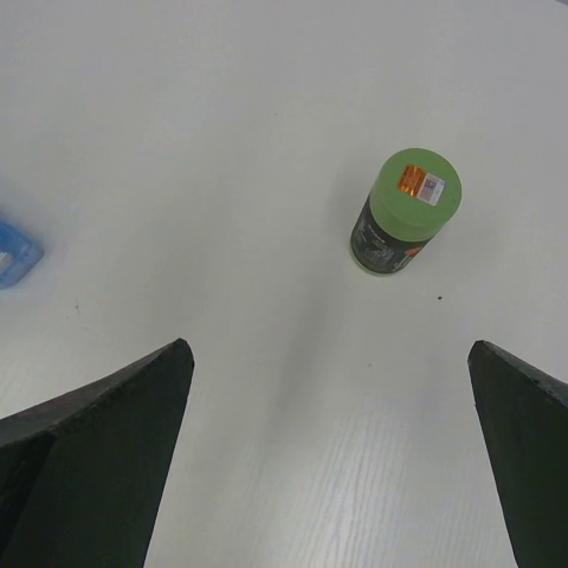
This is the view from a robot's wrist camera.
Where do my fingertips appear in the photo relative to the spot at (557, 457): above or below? above
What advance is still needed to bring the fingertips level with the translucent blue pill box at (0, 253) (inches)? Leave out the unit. 5.2
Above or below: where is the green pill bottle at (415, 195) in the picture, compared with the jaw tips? above
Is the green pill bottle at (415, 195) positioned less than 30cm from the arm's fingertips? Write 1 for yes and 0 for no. 1
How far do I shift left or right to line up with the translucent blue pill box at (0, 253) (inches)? 8.7 left
